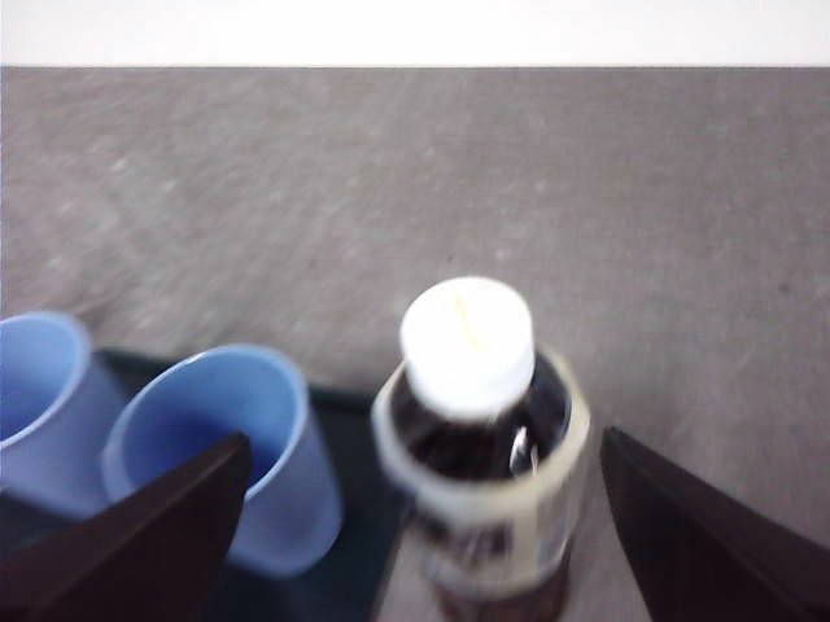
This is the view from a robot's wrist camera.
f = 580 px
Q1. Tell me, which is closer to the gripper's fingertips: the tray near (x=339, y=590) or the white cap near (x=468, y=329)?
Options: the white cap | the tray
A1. the white cap

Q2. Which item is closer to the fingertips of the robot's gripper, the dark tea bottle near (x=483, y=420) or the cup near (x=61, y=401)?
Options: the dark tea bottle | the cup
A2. the dark tea bottle

